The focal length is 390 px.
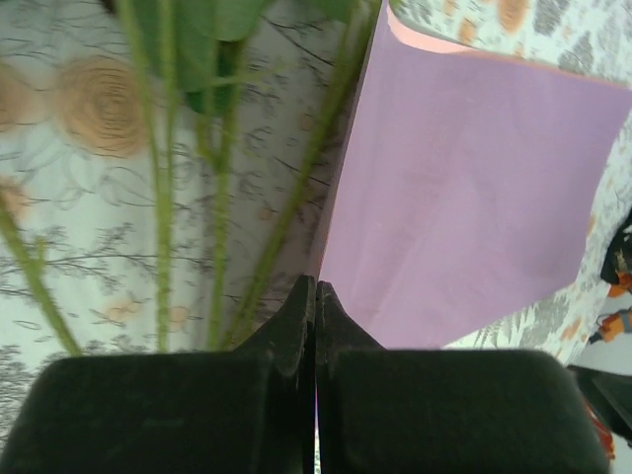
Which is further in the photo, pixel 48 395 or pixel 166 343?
pixel 166 343

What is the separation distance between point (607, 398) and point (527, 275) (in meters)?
0.15

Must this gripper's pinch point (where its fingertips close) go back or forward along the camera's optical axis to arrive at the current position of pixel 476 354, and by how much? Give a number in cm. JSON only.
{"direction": "back", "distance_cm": 11.6}

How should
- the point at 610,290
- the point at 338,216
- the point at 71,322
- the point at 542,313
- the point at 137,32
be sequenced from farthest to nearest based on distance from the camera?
the point at 610,290, the point at 542,313, the point at 338,216, the point at 71,322, the point at 137,32

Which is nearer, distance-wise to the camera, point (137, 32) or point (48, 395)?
point (48, 395)

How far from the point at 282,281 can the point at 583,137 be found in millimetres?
404

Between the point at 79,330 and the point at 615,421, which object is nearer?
the point at 79,330

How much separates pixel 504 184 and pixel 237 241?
0.27m

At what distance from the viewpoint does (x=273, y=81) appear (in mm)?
193

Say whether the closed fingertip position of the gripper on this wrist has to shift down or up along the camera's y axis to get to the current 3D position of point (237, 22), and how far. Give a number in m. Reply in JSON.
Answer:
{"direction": "up", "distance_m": 0.099}

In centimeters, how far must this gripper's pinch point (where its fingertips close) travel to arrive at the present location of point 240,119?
9.3

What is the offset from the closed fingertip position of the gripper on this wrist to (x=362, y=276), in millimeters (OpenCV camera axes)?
(36, 9, 132)

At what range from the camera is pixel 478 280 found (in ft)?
1.29

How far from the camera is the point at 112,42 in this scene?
14.8cm

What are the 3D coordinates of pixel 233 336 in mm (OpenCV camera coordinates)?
(-46, 58, 228)

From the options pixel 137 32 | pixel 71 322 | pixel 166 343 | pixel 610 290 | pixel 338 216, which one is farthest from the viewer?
pixel 610 290

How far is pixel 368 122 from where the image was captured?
23.7cm

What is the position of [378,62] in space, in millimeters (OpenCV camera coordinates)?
(39, -103, 226)

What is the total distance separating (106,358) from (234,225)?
17.4cm

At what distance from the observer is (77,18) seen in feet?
0.46

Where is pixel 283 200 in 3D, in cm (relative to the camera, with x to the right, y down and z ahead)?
(-1.6, -2.1, 21.9)

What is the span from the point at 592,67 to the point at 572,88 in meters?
0.04

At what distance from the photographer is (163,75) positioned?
15.8 cm

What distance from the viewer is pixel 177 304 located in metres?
0.20

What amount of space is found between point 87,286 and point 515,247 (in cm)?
40.9

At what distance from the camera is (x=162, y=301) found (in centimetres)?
19.5

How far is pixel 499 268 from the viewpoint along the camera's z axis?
0.41 meters
